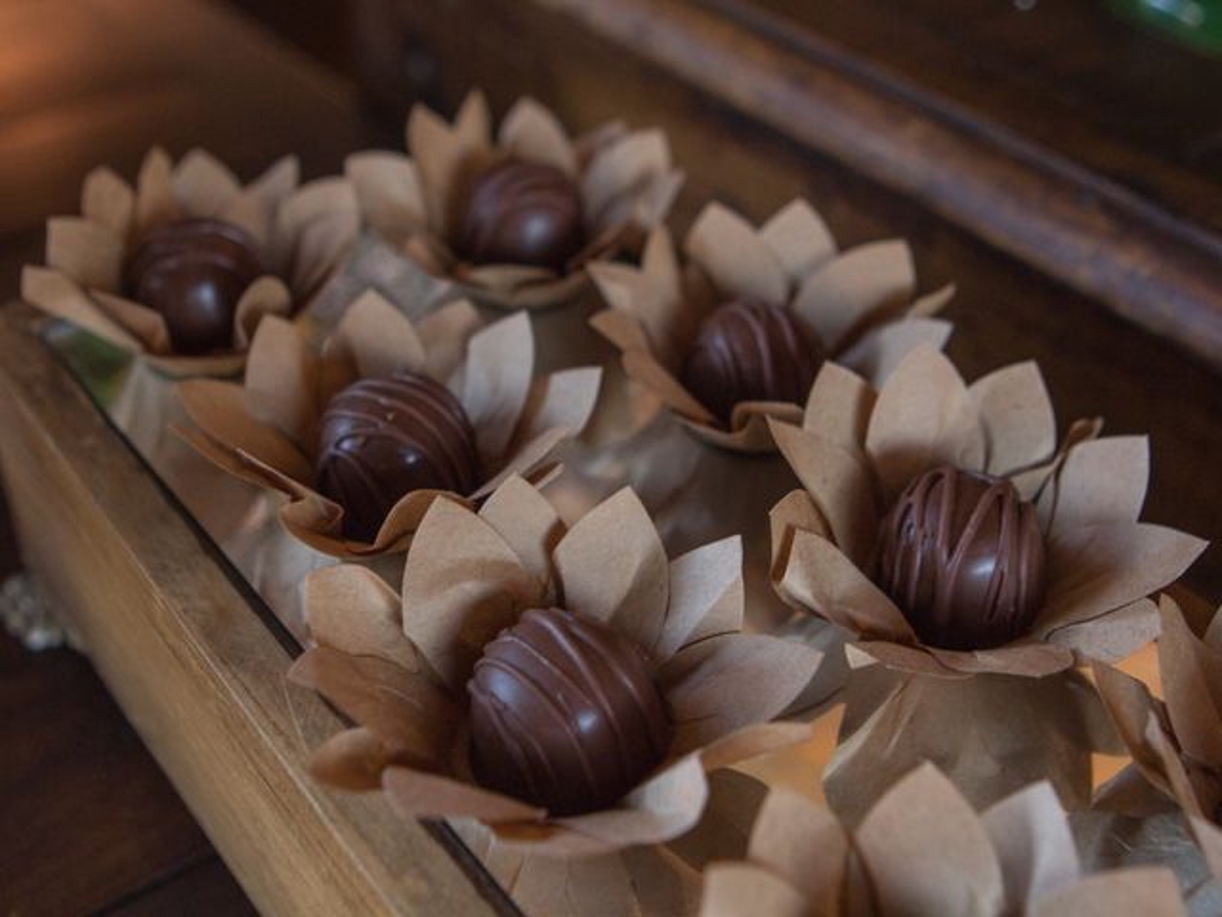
Give the 3D distance separating the chocolate truffle at (566, 713) and the kraft paper wrapper at (505, 581). Tell me briefly. Answer: Approximately 30 mm.
Can you estimate how far the paper petal at (461, 589) is from point (350, 522)? Answer in a sentence. Answer: I get 44 mm.
I need the actual distance from point (1087, 319) to point (1028, 172), not the on-screen one. Answer in a sentence. Answer: It's about 31 mm.
Guess how far the kraft paper wrapper at (505, 581) is from the lens. Tell me briefly. Answer: Close to 348 mm.
Which object lies further away from the lens, point (1087, 319) or the paper petal at (461, 589)? Answer in a sentence. Answer: I'd go with point (1087, 319).
Camera-to-chocolate truffle at (566, 713) range? Answer in a sentence. Answer: I'd say 325 mm.
How much larger is the depth of point (1028, 172) than that of point (350, 522)? Answer in a sentence. Answer: I'd say 64 mm.
